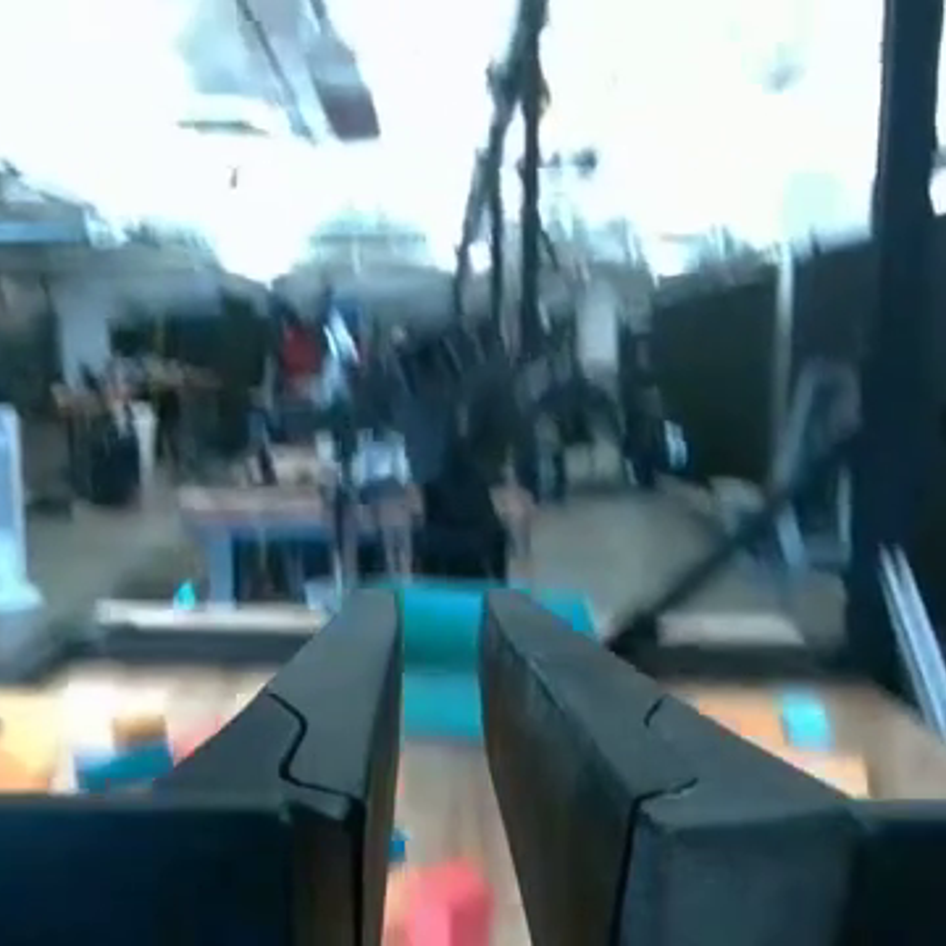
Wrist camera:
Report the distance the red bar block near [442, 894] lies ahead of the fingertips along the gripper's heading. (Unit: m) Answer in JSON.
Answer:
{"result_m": 0.224}
